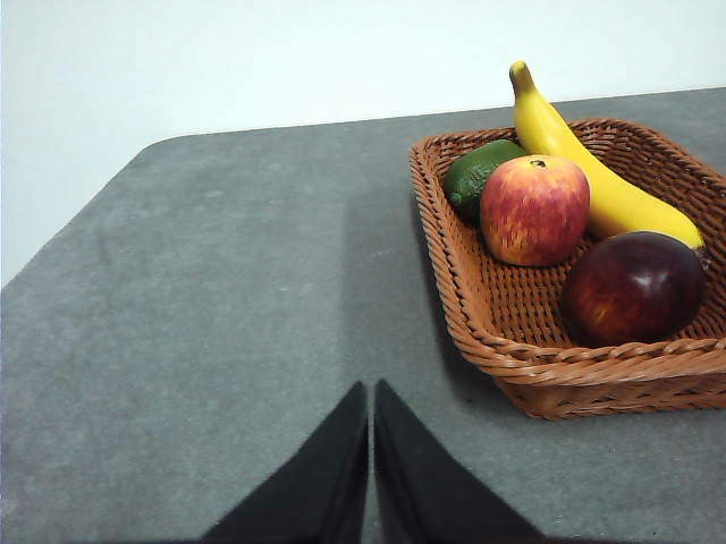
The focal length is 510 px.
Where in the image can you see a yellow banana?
(589, 170)

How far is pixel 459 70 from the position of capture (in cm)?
67.2

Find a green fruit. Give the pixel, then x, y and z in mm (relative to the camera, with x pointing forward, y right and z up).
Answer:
(477, 172), at (380, 78, 74)

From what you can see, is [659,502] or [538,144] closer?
[659,502]

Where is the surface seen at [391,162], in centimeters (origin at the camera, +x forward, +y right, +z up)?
(56.5, 2.2, 12.1)

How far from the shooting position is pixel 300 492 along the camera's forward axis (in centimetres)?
7.7

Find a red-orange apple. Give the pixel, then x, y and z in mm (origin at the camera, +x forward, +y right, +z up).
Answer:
(535, 207), at (315, 100, 40)

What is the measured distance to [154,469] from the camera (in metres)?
0.249

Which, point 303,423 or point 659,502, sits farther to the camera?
point 303,423

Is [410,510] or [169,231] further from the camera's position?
[169,231]

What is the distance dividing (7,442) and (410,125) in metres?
0.550

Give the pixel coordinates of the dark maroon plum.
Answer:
[632, 288]

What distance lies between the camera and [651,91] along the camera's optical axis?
70.3cm

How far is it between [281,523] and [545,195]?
0.283 metres

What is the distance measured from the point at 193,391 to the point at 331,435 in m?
0.221

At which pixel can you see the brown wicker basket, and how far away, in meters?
[545,364], 0.207 meters

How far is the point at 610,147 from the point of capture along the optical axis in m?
0.435

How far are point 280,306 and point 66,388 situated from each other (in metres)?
0.134

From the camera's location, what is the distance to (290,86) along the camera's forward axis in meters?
0.669

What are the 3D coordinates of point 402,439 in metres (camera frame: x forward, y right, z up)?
(0.092, 0.005, -0.030)

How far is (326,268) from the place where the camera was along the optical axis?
39.0 centimetres

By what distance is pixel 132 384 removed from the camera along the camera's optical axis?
30.0 centimetres
